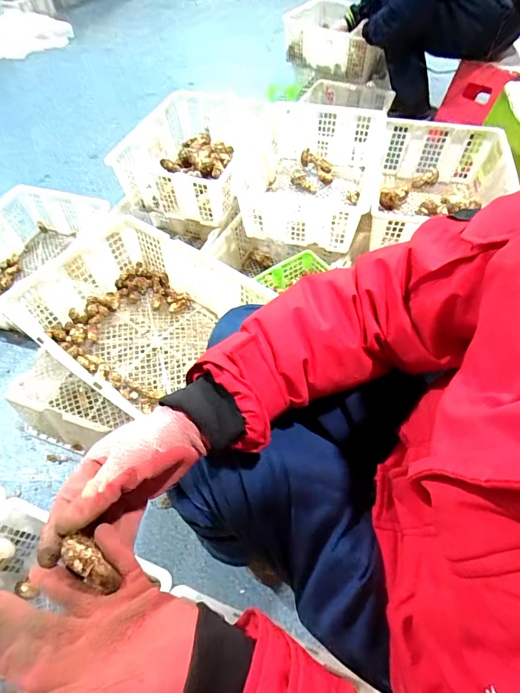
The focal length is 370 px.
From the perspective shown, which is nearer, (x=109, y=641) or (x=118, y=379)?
(x=109, y=641)

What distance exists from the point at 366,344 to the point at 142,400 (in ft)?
1.796

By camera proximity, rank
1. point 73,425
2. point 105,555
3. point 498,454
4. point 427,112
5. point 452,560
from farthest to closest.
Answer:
point 427,112, point 73,425, point 105,555, point 452,560, point 498,454

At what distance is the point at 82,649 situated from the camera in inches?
9.44

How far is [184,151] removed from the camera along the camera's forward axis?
1191 mm

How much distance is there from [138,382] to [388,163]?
994mm

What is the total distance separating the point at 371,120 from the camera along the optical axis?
43.34 inches

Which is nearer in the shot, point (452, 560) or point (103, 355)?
point (452, 560)

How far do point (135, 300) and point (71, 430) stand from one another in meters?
0.328

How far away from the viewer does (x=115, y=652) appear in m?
0.236

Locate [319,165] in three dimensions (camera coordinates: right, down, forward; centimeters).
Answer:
(18.4, -56.4, 116.5)

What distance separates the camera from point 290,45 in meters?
1.625

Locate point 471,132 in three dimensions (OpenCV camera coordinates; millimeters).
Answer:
(612, -621, 1081)

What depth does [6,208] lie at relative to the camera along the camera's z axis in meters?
1.242

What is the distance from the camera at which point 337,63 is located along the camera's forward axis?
1570mm

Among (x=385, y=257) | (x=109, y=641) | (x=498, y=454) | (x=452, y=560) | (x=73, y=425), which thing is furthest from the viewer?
(x=73, y=425)

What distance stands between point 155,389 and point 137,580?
20.63 inches

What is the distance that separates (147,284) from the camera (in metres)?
0.923

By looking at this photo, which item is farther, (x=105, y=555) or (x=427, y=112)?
(x=427, y=112)

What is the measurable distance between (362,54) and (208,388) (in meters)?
1.728

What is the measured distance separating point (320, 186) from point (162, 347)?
0.707 m

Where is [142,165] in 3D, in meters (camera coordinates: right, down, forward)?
(-0.347, -0.536, 1.106)

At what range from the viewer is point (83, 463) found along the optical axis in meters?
0.307
